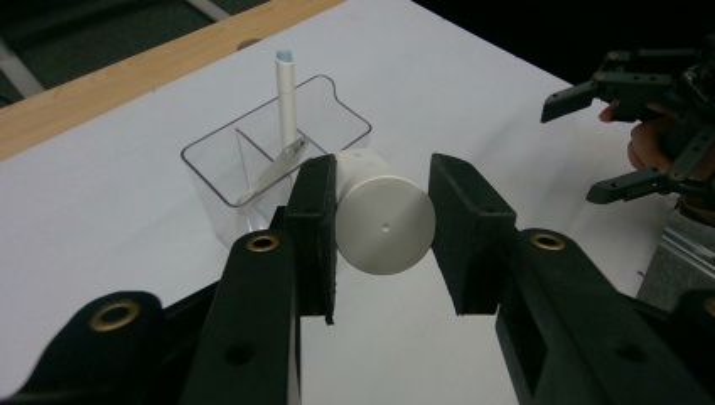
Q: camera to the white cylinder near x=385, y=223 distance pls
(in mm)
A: Roughly 97 mm.
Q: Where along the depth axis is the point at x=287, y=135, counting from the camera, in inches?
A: Roughly 11.0 in.
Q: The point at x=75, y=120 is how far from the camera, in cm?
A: Roughly 39.5 cm.
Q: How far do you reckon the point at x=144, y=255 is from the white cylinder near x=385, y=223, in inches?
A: Roughly 10.9 in.
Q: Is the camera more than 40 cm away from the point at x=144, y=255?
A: No.
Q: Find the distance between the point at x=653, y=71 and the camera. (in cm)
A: Roughly 27.1 cm.
